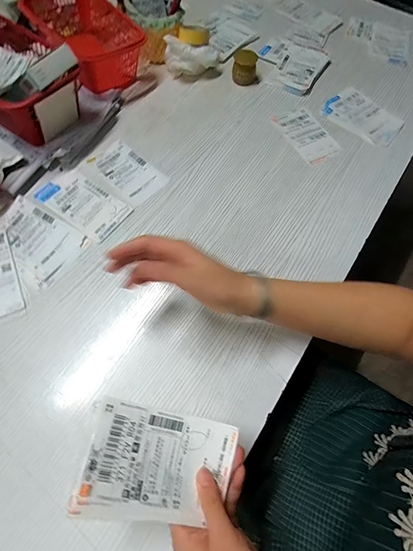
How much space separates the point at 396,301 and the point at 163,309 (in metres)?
0.28

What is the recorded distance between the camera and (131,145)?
531 mm

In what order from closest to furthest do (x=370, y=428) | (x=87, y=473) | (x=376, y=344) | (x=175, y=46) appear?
(x=87, y=473) → (x=376, y=344) → (x=370, y=428) → (x=175, y=46)

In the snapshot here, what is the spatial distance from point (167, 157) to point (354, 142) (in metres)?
0.34

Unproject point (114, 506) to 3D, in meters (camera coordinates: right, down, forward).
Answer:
(-0.073, 0.183, 0.244)

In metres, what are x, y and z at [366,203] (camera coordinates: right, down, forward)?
(0.262, -0.117, 0.504)

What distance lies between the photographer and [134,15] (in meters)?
0.57

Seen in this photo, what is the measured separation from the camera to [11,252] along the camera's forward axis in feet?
1.45

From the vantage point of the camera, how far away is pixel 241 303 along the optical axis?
31.6 cm

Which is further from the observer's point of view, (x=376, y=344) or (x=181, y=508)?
(x=376, y=344)

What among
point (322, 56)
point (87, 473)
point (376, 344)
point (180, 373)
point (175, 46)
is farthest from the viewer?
point (322, 56)

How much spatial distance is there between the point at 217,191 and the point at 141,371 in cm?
30.2

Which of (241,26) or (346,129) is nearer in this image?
(346,129)

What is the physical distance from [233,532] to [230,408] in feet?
0.43

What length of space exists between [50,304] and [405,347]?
434 millimetres

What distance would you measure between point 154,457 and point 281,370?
0.19 meters

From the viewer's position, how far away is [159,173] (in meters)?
0.51

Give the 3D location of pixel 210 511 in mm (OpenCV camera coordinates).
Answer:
(4, 199, 260)

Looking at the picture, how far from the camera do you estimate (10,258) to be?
1.440ft

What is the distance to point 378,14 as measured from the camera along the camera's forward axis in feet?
2.32

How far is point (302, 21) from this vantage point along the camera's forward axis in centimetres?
68.7

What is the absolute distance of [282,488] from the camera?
1.406 ft

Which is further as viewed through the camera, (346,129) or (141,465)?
(346,129)
